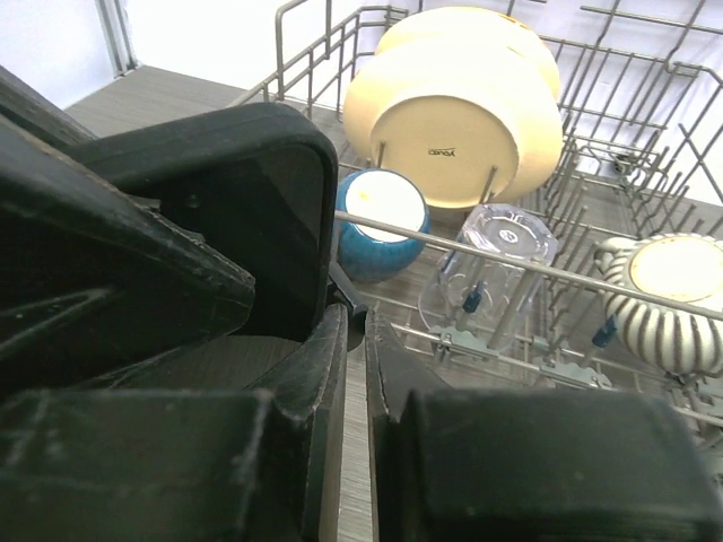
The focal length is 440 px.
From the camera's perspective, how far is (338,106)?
0.666 metres

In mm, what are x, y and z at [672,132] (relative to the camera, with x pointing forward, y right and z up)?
(606, 429, 191)

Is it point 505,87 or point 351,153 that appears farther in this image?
point 351,153

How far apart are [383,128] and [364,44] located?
0.319 meters

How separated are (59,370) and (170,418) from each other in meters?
0.046

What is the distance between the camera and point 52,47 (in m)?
0.610

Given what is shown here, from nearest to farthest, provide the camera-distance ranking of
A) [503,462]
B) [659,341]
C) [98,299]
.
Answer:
1. [503,462]
2. [98,299]
3. [659,341]

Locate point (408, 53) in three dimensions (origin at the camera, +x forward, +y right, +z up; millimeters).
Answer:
(345, 35, 170)

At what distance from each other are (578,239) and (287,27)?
501 millimetres

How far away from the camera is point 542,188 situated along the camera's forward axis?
57.8 centimetres

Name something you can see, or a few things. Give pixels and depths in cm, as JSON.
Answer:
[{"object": "phone", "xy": [255, 213], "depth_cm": 8.7}, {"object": "thin black stem", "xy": [354, 303], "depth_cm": 14.2}]

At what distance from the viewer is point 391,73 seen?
1.170ft

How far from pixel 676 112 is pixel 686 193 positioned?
0.403ft

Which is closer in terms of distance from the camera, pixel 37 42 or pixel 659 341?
pixel 659 341

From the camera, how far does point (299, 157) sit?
0.084 metres

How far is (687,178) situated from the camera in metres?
0.603

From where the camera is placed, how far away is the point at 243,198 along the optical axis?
0.082m

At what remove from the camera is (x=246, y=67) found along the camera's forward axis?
2.282 ft
